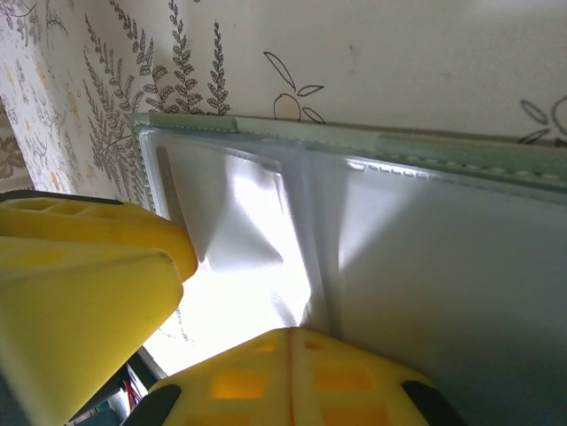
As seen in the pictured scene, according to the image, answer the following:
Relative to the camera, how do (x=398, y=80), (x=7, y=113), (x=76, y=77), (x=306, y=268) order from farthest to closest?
(x=7, y=113) > (x=76, y=77) > (x=306, y=268) > (x=398, y=80)

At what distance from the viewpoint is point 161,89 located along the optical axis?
0.12 meters

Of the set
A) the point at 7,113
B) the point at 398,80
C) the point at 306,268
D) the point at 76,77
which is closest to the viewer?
the point at 398,80

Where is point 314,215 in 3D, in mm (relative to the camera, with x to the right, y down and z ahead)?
(6, 1, 76)

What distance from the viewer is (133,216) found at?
11.6 centimetres

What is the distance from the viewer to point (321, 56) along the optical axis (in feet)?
0.22

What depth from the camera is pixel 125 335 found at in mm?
77

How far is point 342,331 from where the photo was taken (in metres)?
0.08

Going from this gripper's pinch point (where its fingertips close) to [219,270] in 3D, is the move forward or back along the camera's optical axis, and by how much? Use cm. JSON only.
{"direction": "forward", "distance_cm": 2.4}

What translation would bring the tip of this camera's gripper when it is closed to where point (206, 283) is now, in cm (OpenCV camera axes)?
(-3.1, -0.9, 3.7)

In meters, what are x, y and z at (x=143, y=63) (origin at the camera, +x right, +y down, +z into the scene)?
(-0.050, -0.052, 0.120)

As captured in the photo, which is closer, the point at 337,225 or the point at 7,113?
the point at 337,225

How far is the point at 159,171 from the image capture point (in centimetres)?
12.3

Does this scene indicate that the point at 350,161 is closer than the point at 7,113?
Yes

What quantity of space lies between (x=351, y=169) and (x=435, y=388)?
42 mm

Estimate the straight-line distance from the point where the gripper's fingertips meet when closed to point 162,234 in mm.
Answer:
52

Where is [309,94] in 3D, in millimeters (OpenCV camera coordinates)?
(5, -24, 72)

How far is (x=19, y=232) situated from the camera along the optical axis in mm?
105

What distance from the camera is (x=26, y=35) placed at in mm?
229

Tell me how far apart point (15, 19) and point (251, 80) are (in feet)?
0.84

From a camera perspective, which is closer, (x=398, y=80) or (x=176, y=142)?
(x=398, y=80)

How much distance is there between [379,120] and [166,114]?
8.3 cm

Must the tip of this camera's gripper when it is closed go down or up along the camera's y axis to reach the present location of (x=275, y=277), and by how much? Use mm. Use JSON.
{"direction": "up", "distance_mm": 18}

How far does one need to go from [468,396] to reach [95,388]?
0.08 m

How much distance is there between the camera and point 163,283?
3.28 inches

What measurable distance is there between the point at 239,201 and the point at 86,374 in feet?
0.17

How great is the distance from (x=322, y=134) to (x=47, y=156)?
1.125 feet
